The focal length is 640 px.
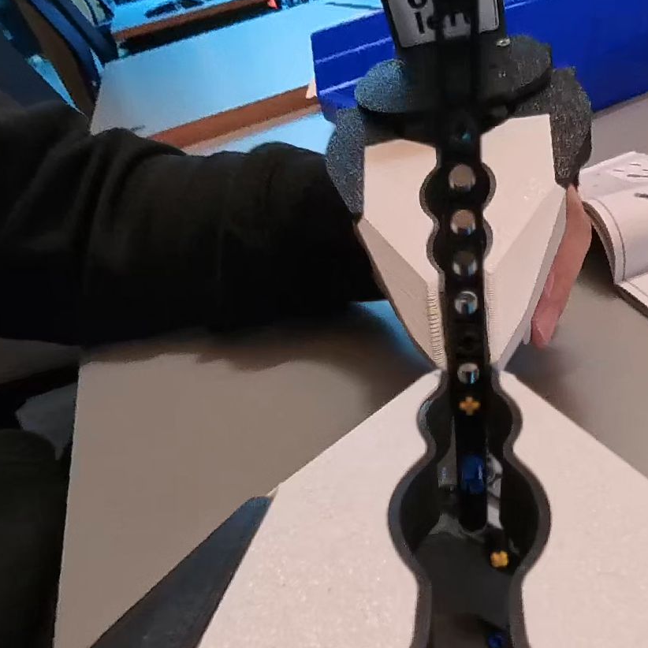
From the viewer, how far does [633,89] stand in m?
0.589

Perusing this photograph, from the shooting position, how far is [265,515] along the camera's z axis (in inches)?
3.62

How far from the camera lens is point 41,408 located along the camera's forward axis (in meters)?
0.586

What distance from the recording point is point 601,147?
51.4 cm

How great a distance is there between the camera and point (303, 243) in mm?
371

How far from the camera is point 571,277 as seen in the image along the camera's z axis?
25.4 centimetres

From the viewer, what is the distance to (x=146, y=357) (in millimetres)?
436
